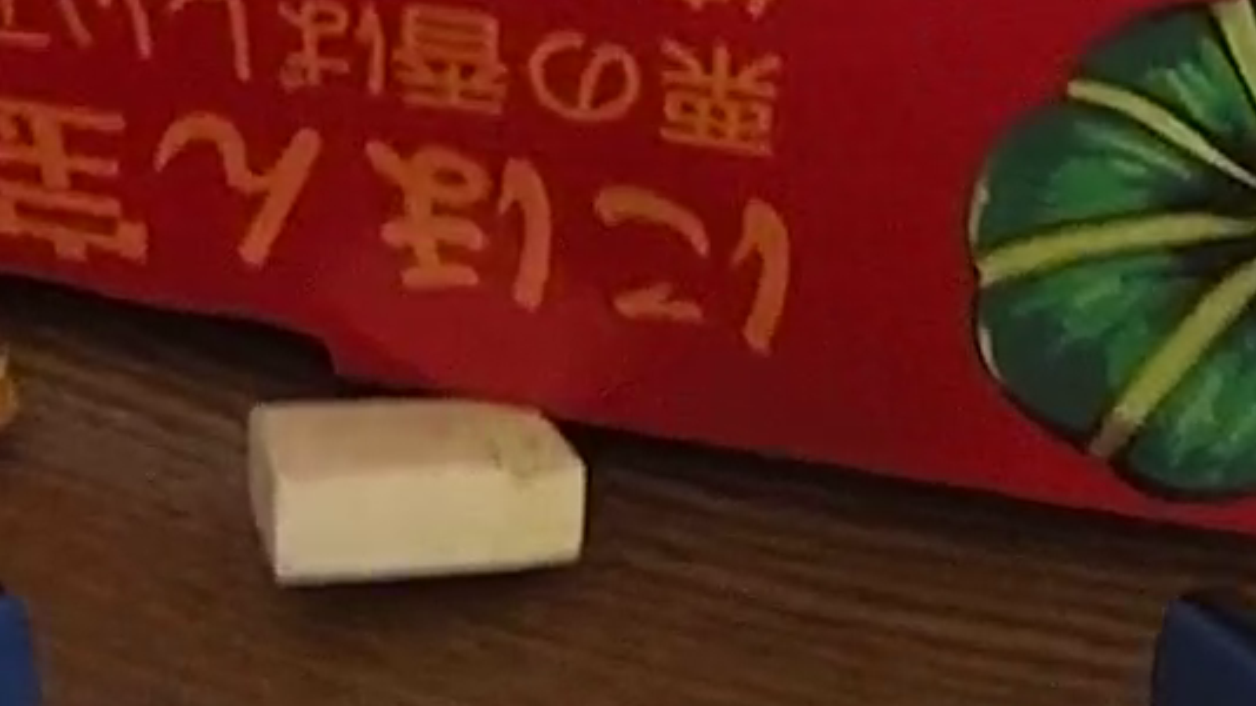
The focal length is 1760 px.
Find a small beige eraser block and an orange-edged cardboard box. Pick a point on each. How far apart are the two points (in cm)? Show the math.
Small beige eraser block: pixel (368, 488), depth ≈ 16.6 cm
Orange-edged cardboard box: pixel (1179, 212), depth ≈ 15.1 cm
Gap across the image ≈ 7.9 cm
Depth gap = 16.6 - 15.1 = 1.5 cm
Distance = √(gap across the image² + depth gap²) = √(7.9² + 1.5²) = 8.0 cm
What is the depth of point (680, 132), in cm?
15.9
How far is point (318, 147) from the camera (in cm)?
16.9
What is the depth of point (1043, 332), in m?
0.162
